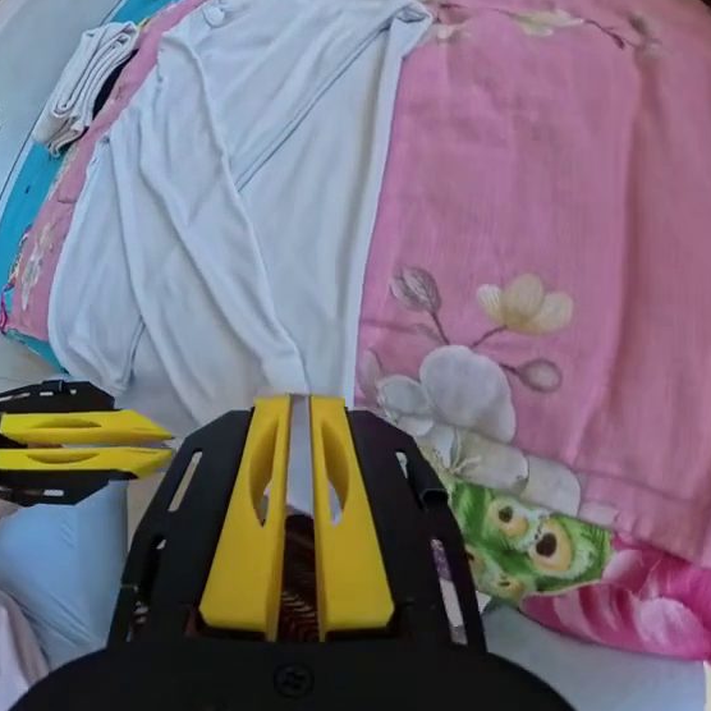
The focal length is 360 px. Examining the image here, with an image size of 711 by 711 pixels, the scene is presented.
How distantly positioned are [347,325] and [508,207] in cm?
10.0

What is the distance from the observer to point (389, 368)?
0.174 meters

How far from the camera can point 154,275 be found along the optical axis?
0.261 m

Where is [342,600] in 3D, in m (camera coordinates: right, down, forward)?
(-0.001, 0.044, 0.056)

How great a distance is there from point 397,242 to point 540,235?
0.071 meters

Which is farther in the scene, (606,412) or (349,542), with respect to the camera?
(606,412)

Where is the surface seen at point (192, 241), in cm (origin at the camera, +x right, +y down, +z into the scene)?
(-11.8, -8.8, 24.3)

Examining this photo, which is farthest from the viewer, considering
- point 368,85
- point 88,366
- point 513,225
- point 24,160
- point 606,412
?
point 24,160

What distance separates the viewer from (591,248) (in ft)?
0.477

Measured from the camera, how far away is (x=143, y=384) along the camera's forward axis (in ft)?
0.841

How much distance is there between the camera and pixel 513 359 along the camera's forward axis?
5.96 inches

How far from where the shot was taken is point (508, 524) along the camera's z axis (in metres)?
0.150

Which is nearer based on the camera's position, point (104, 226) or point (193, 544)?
point (193, 544)

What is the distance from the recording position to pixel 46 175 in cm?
61.2

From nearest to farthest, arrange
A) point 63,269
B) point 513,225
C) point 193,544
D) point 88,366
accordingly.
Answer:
1. point 193,544
2. point 513,225
3. point 88,366
4. point 63,269

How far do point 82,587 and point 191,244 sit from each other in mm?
353

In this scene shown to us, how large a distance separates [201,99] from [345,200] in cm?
26.6

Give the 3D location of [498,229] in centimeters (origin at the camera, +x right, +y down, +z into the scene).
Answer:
(6.9, -6.1, 16.4)

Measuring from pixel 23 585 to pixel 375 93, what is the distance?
0.537m

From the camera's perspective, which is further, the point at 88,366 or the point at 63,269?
the point at 63,269

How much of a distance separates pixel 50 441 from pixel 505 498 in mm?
245

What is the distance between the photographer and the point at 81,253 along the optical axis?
1.134ft

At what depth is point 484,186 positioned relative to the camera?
0.171 m
